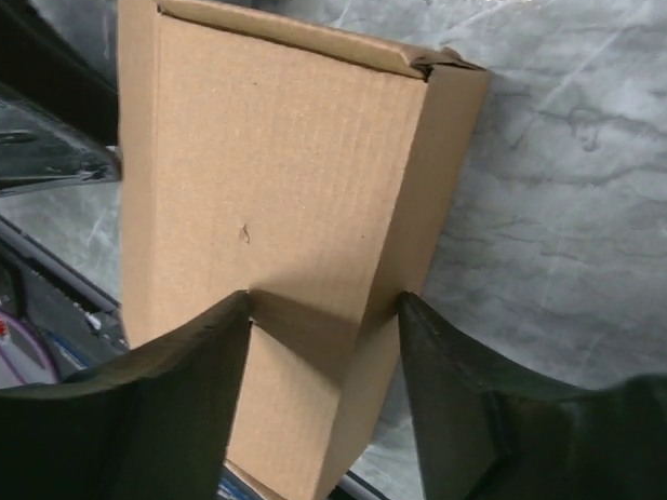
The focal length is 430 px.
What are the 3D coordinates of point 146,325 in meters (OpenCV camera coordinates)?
(-0.085, 0.034, 0.194)

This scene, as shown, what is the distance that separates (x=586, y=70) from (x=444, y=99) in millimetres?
46

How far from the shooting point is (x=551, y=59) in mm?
121

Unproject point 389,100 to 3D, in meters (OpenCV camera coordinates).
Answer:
(0.013, -0.036, 0.101)

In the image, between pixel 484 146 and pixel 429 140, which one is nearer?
pixel 429 140

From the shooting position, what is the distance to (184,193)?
5.93 inches

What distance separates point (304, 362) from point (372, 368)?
0.029 m

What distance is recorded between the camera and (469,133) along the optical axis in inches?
5.41

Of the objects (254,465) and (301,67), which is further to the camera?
(254,465)

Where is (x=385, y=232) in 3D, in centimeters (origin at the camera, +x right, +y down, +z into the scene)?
(1.4, -0.5, 11.4)

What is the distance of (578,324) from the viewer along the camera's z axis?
0.141 meters

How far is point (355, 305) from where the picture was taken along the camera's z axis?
0.417 feet

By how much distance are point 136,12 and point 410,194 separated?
112 mm

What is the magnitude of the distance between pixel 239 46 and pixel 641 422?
4.76 inches

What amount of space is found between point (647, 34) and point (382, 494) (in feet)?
0.737

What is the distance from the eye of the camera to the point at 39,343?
40.4cm

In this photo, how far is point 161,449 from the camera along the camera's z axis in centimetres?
7.6

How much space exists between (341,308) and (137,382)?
6.9 centimetres

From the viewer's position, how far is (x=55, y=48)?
0.203m

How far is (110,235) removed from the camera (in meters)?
0.287

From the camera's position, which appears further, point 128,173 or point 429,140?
point 128,173

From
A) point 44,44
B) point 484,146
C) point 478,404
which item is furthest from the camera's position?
point 44,44

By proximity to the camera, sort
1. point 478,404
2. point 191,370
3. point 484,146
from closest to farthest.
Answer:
point 478,404
point 191,370
point 484,146
